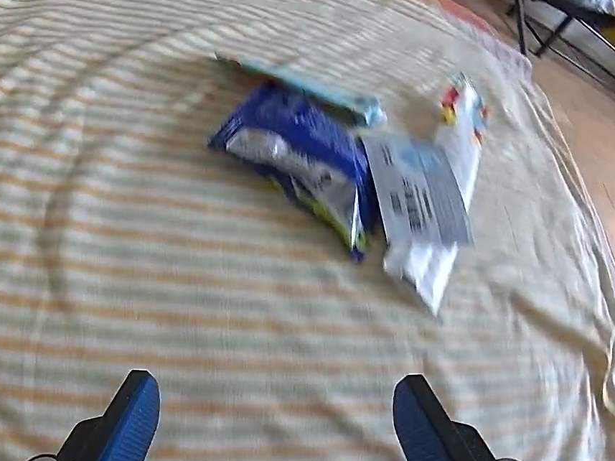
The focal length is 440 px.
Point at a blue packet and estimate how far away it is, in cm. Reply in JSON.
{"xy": [277, 130], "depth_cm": 21.5}
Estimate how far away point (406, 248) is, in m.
0.225
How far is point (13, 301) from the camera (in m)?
0.157
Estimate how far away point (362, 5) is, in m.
0.354
